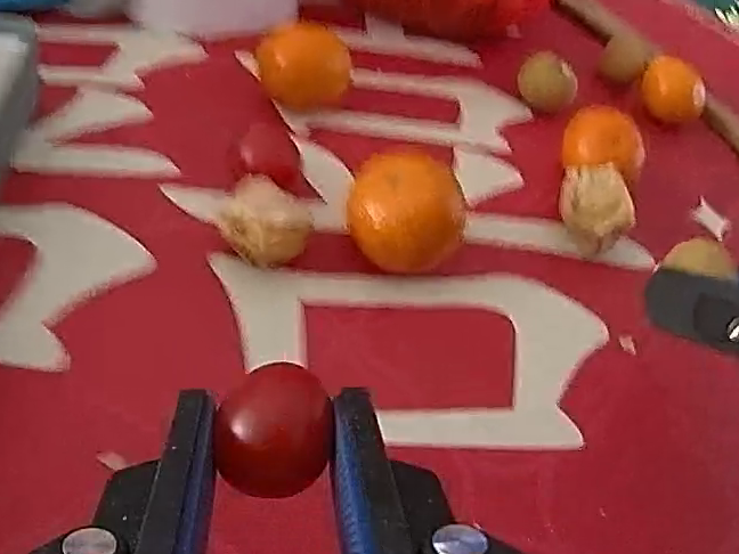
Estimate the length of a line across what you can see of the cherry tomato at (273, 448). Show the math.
True span ~ 2.2 cm
Endpoints: (273, 364), (273, 498)
Span in the image = 498 - 364 = 134 px
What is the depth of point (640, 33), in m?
0.395
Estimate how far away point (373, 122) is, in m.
0.276
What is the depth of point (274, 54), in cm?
25.4
